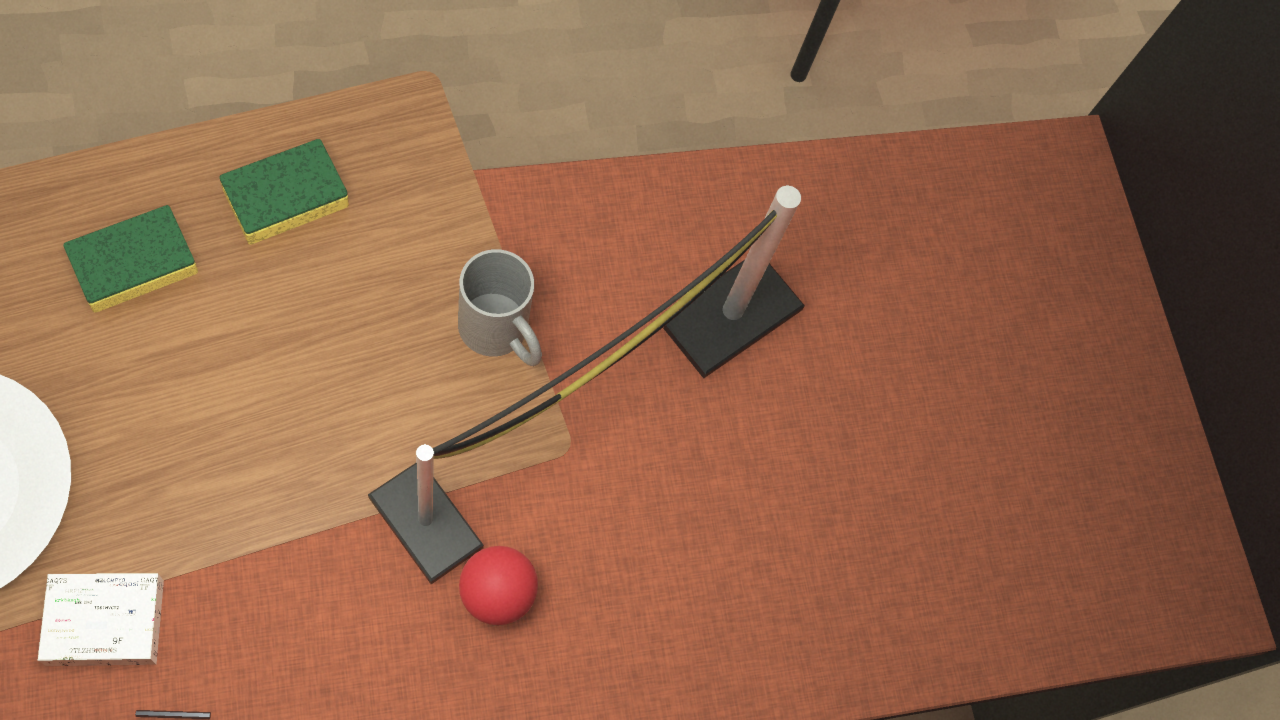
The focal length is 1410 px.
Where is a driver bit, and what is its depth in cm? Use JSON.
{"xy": [172, 714], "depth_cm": 114.8}
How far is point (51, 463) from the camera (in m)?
1.198
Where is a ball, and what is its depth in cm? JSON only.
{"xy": [498, 585], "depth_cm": 116.3}
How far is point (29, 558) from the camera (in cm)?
116.2
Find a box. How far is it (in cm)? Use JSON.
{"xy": [101, 619], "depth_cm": 114.4}
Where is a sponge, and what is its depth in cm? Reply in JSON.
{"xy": [130, 258], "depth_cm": 126.4}
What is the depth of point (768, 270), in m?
1.362
